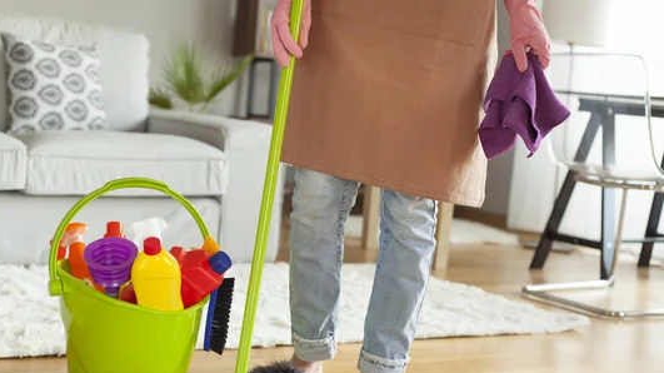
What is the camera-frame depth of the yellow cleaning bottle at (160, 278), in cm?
167.1
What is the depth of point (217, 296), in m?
1.78
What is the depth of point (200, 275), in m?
1.72
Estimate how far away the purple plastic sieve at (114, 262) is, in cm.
172.9
